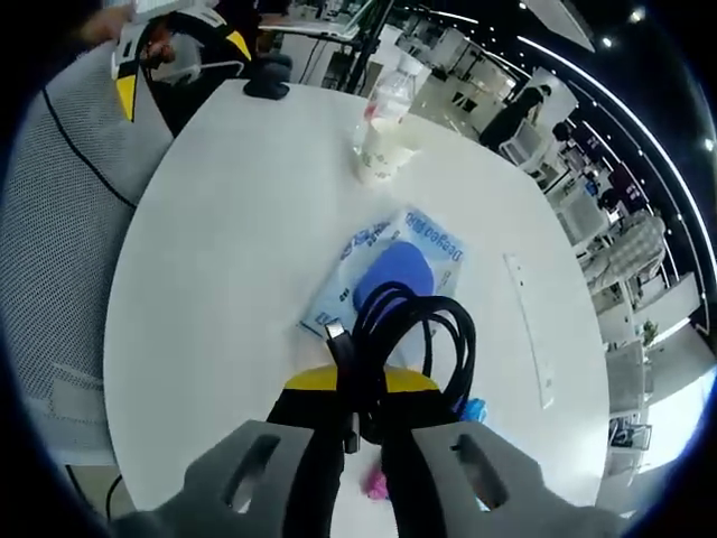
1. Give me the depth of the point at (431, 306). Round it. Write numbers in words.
Thirteen centimetres.
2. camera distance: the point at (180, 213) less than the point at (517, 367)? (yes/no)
Yes.
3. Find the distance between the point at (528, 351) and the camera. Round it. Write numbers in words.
Twenty-nine centimetres.
